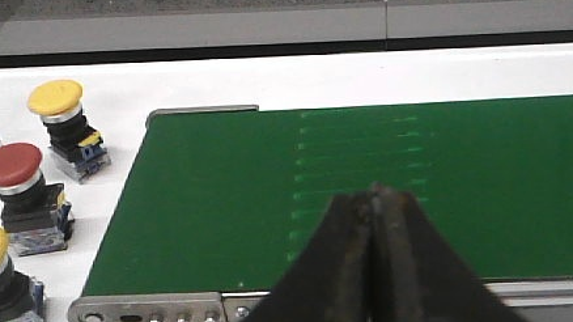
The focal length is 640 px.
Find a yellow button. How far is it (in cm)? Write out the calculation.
Position in the image: (56, 97)
Edge pixels: (29, 98), (80, 98)
Apparent size = 80 - 29 = 51 px
True size ≈ 3.6 cm
Distance = focal length * true size / apparent size = 640 * 3.6 / 51 = 45.2 cm
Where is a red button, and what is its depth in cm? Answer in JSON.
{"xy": [9, 164], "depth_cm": 41.2}
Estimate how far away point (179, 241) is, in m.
0.364
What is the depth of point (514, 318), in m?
0.075
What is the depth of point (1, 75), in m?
0.624
